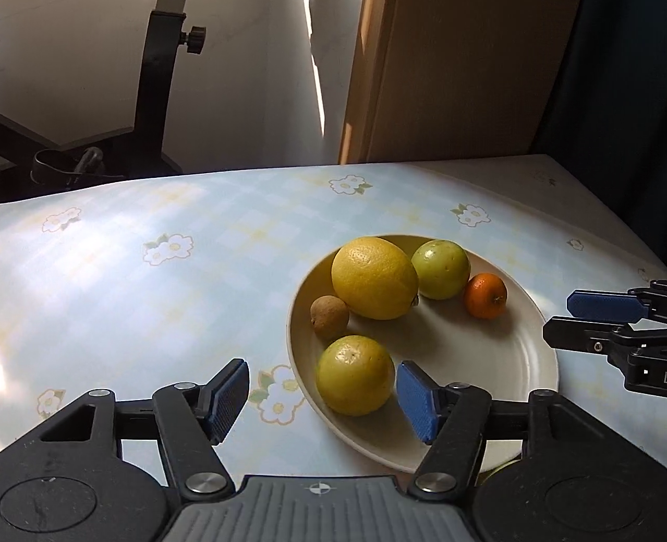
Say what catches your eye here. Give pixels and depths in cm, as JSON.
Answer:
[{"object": "small brown fruit", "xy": [329, 316], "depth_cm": 25.5}, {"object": "cream plate", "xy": [526, 365], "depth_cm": 26.0}, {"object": "green-yellow fruit", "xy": [439, 269], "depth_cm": 28.2}, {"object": "yellow-green fruit", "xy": [355, 375], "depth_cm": 20.6}, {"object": "large yellow citrus", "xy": [374, 277], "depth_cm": 25.1}, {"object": "desk", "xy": [119, 277], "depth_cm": 28.5}]

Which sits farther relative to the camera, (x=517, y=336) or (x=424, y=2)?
(x=424, y=2)

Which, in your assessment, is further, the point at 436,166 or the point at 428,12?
the point at 436,166

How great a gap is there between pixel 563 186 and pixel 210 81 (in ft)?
2.762

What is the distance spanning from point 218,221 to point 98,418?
29.0cm

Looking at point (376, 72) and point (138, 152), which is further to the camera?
point (138, 152)

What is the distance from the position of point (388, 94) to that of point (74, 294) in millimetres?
395

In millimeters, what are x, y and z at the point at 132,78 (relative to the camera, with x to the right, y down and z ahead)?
(-495, -480, 787)

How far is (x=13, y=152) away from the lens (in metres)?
0.536

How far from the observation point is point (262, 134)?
1.044 metres

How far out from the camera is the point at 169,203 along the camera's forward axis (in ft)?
1.177

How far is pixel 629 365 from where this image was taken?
143 millimetres

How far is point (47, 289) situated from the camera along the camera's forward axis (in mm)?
263

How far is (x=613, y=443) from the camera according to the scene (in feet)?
0.200

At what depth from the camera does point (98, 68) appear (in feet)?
2.396

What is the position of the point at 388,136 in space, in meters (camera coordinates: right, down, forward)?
(0.070, -0.172, 0.474)

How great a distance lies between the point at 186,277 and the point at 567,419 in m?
0.280

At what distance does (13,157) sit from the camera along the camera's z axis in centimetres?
54.2
